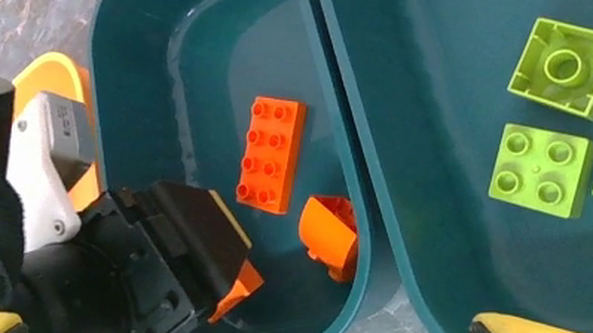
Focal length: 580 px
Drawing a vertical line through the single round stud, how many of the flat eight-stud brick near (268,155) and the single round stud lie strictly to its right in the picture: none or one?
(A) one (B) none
B
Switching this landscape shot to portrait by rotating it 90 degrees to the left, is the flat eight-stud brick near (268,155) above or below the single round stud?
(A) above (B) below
B
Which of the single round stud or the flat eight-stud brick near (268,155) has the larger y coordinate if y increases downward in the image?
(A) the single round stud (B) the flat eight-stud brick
B
